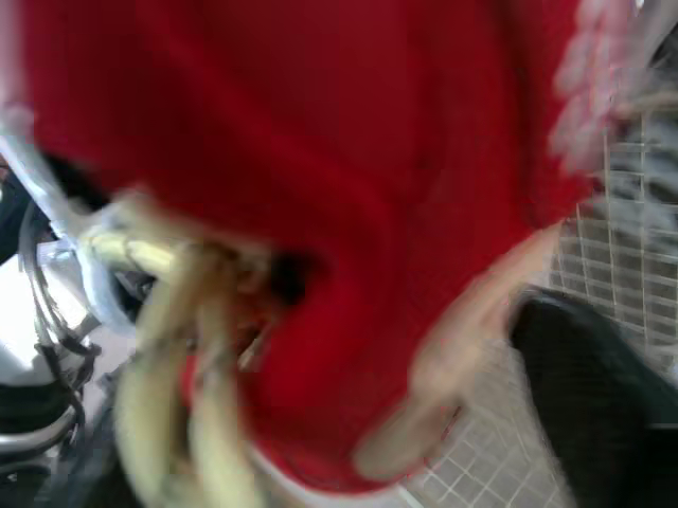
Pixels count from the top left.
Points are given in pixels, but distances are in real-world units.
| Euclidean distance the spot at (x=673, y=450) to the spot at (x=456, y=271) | 3.8 centimeters |
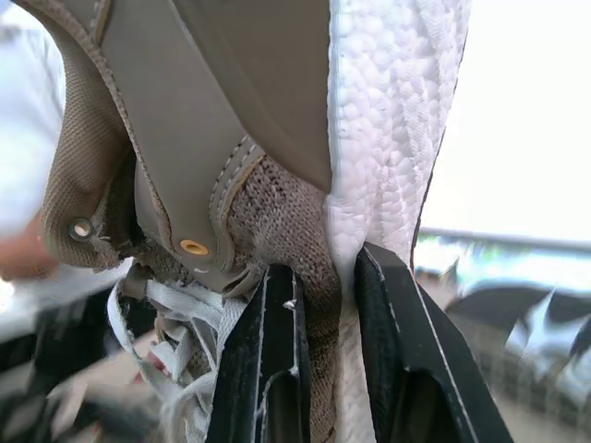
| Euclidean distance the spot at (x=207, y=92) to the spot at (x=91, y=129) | 4.7 centimeters |
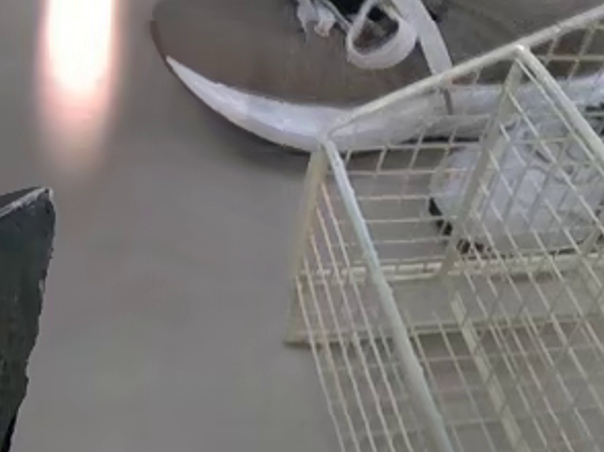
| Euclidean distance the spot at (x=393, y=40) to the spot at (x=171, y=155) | 12.6 centimeters |
